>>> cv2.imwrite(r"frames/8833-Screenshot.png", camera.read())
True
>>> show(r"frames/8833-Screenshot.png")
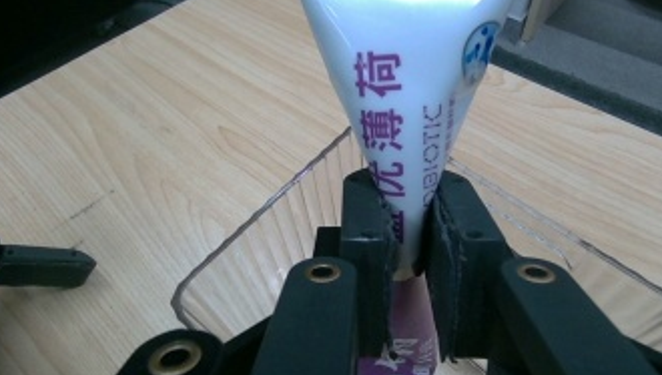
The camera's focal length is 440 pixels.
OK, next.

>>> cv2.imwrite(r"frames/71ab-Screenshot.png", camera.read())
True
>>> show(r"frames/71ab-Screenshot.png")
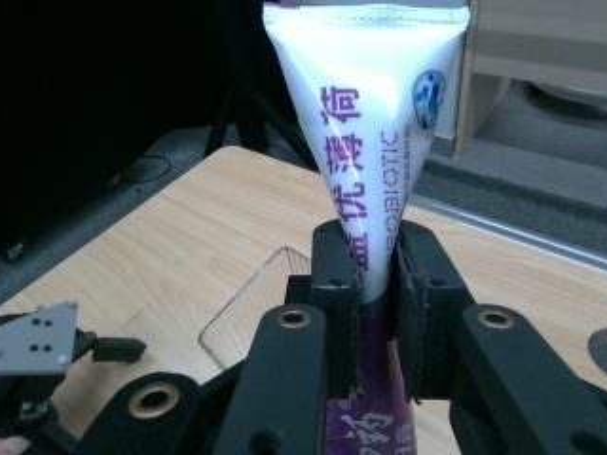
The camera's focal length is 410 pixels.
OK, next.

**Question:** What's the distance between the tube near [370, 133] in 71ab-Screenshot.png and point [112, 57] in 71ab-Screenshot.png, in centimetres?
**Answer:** It's about 166.5 cm.

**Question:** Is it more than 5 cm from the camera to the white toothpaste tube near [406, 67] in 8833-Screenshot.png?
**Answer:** yes

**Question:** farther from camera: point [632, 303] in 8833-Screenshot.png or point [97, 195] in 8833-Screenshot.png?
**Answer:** That would be point [97, 195] in 8833-Screenshot.png.

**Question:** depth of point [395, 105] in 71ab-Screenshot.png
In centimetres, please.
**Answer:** The camera is 7.6 cm from point [395, 105] in 71ab-Screenshot.png.

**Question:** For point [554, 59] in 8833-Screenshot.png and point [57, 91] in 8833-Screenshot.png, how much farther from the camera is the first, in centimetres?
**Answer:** Point [554, 59] in 8833-Screenshot.png is farther by 88.1 cm.

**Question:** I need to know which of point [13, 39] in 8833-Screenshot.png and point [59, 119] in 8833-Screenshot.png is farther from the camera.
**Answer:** Point [13, 39] in 8833-Screenshot.png, it's more distant.

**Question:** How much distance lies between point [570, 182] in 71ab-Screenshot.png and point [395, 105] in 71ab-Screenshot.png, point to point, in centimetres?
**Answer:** About 149.1 cm, straight-line.

